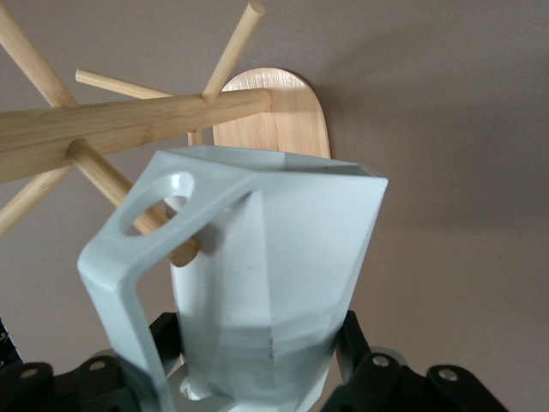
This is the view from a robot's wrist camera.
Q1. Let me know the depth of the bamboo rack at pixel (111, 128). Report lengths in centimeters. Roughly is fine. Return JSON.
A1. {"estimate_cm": 16}

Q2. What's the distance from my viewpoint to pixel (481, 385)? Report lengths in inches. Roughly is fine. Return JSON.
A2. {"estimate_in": 4}

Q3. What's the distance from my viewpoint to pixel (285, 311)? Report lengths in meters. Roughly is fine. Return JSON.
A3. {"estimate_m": 0.11}

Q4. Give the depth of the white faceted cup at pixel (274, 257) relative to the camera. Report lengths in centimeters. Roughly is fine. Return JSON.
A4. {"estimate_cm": 10}

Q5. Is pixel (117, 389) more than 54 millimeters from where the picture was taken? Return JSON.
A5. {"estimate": true}

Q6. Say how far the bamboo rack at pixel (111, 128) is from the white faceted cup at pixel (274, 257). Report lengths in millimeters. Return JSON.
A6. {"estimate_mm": 107}

